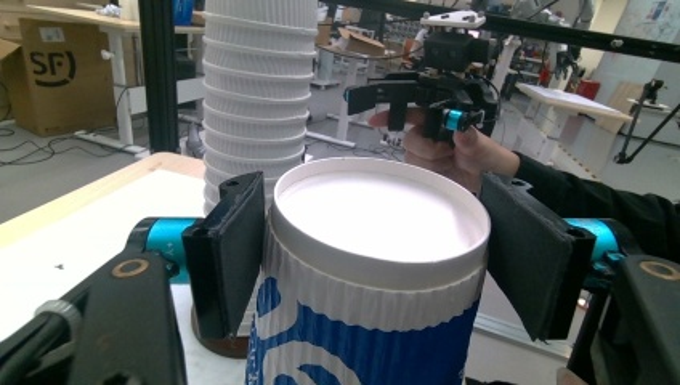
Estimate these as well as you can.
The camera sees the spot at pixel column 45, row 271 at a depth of 0.37 m.
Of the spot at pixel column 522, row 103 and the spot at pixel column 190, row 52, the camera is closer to the spot at pixel column 190, row 52.
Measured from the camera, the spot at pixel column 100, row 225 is 0.45 m away.
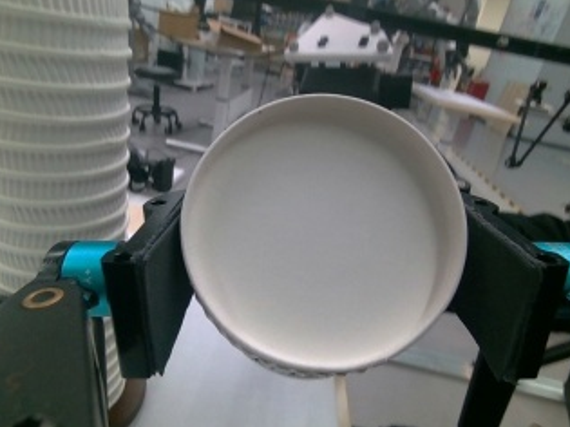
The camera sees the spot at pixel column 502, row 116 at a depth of 2.46 m.
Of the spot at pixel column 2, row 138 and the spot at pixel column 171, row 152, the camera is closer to the spot at pixel column 2, row 138.
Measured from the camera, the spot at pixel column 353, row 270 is 0.08 m away.
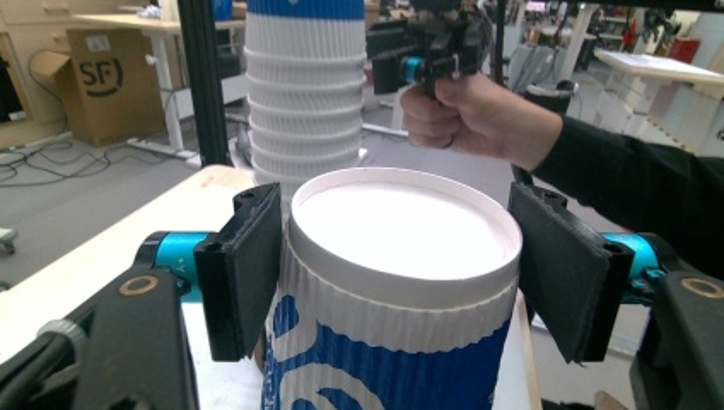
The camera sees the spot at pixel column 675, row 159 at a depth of 0.34 m.
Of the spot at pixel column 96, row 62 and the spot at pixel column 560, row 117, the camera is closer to the spot at pixel column 560, row 117.
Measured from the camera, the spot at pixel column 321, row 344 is 0.08 m away.
